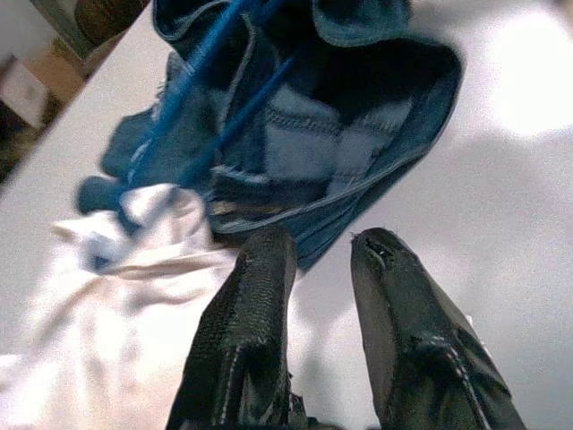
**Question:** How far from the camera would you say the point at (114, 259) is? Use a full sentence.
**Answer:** Along the camera's viewing axis, the point at (114, 259) is 8.0in out.

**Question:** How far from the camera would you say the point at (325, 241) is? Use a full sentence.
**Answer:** Along the camera's viewing axis, the point at (325, 241) is 8.3in out.

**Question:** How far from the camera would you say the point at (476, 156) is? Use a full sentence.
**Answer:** Along the camera's viewing axis, the point at (476, 156) is 8.1in out.

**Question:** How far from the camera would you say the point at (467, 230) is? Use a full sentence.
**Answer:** Along the camera's viewing axis, the point at (467, 230) is 7.3in out.

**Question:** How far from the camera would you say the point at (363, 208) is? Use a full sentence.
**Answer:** Along the camera's viewing axis, the point at (363, 208) is 8.6in out.

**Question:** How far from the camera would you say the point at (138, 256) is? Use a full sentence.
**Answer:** Along the camera's viewing axis, the point at (138, 256) is 7.7in out.

